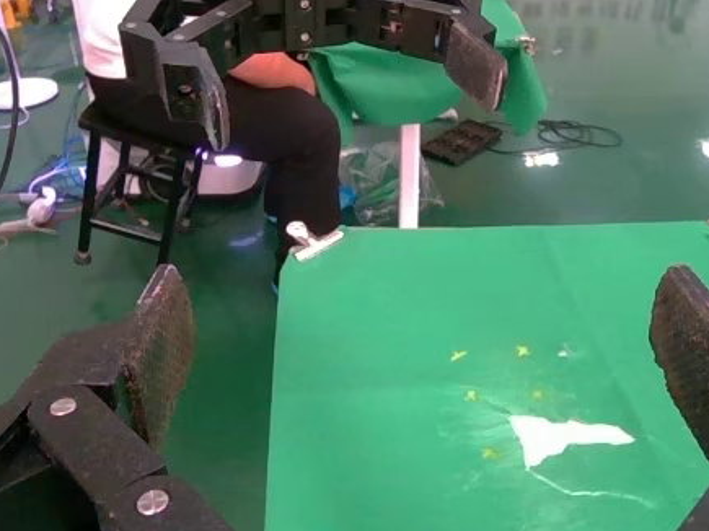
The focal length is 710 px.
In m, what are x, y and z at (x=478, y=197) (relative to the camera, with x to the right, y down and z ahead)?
(0.383, -0.210, 2.184)

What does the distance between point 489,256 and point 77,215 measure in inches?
69.03

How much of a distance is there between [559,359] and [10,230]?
1951 mm

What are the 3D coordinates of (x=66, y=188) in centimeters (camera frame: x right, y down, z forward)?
(-96.2, -26.0, 238.6)

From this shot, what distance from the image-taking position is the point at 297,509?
1.905ft

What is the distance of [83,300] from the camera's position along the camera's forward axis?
191.6 cm

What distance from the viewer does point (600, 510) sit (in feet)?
1.866

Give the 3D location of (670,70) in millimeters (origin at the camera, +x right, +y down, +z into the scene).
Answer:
(1343, -828, 2948)

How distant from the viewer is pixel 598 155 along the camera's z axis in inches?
93.81

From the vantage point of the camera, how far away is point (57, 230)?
86.41 inches

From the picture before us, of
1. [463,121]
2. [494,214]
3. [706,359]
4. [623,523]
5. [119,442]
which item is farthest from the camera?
[463,121]

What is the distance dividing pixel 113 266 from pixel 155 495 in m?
2.056

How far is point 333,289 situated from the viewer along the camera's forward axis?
81.3cm

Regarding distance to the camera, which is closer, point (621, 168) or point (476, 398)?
point (476, 398)

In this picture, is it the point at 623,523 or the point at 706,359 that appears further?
the point at 623,523

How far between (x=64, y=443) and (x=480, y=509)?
1.743ft

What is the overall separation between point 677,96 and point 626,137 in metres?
0.446

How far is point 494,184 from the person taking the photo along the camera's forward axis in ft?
7.353

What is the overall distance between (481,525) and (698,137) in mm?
2300

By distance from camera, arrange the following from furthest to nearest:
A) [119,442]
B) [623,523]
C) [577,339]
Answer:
[577,339] → [623,523] → [119,442]

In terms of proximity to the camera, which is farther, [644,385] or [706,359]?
[644,385]

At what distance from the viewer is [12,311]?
188.3 centimetres

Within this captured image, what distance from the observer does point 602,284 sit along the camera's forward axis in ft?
2.646
